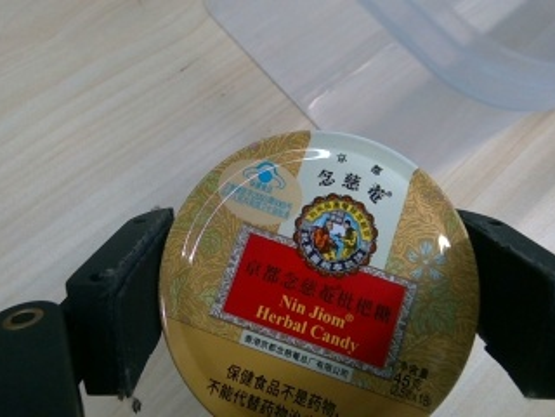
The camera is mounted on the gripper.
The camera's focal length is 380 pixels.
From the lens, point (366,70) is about 8 in away.
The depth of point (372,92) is 8 in.
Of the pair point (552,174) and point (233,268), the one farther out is point (552,174).
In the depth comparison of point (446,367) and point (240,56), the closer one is point (446,367).
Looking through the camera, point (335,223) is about 3 in away.
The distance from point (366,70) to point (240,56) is 3 in.
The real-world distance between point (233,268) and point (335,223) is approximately 1 in.
